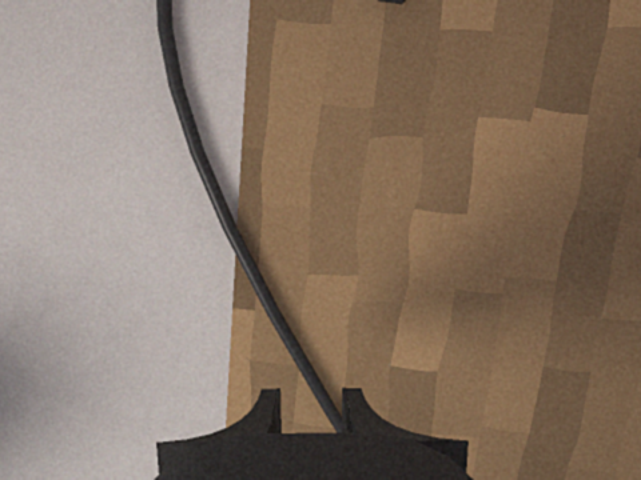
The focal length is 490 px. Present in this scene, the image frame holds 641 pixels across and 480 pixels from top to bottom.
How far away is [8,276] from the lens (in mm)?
178

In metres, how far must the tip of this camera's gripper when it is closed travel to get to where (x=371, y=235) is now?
0.065

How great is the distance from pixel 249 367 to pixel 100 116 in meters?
0.104

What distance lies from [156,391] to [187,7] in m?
0.138

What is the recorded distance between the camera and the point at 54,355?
184 mm

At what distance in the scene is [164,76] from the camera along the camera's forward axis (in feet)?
0.539

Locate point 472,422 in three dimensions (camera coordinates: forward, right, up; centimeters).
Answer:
(18.8, 5.7, -6.9)

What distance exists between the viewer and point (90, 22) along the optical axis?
161mm

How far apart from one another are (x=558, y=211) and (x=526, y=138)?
0.092 ft

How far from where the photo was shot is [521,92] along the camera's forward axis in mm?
165

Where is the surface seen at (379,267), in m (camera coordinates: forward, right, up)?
(0.177, 0.021, -0.010)

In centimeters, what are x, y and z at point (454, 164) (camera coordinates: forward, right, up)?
(17.0, 4.6, 2.6)

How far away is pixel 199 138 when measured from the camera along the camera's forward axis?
0.165m

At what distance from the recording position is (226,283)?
0.586ft

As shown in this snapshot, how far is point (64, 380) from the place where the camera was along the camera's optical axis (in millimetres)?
186

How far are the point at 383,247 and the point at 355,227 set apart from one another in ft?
0.040

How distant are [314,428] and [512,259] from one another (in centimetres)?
9.7

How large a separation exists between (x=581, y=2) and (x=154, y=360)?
0.192 m

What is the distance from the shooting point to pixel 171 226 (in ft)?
0.572
